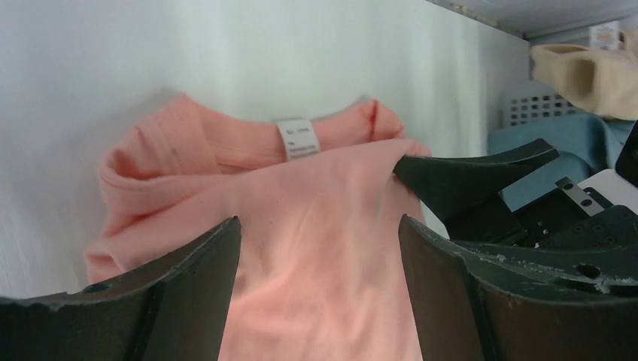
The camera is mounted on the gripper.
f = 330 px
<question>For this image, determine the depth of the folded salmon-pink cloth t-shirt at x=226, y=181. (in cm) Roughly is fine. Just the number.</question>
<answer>15</answer>
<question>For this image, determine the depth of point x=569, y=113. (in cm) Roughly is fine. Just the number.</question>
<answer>39</answer>
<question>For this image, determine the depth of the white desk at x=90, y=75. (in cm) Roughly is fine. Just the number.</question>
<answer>13</answer>
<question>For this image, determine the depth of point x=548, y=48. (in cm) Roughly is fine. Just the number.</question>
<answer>35</answer>
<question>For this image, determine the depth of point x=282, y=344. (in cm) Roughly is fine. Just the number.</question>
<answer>18</answer>
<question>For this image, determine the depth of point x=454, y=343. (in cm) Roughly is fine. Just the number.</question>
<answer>9</answer>
